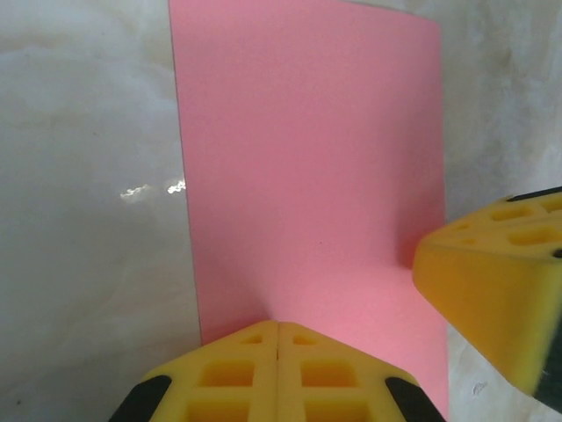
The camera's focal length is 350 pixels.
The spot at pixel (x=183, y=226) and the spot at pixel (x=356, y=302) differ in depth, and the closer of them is the spot at pixel (x=183, y=226).
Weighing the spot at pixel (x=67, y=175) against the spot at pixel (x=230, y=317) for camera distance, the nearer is the spot at pixel (x=67, y=175).
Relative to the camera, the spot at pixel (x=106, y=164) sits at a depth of 69 mm.
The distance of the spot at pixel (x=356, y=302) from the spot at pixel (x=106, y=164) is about 83 mm.
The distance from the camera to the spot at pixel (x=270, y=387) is 61 mm.
